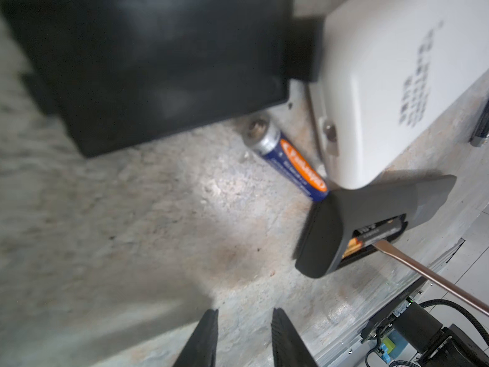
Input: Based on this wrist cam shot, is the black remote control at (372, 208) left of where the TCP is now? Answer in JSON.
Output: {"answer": false}
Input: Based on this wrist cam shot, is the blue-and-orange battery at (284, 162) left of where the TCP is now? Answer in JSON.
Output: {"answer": false}
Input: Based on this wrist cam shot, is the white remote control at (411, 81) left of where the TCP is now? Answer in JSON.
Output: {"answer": false}
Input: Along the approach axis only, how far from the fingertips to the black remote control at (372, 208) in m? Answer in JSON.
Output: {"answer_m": 0.026}
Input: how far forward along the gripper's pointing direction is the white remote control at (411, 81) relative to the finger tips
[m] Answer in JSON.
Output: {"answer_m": 0.007}
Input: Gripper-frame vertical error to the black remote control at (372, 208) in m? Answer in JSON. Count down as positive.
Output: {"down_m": -0.039}
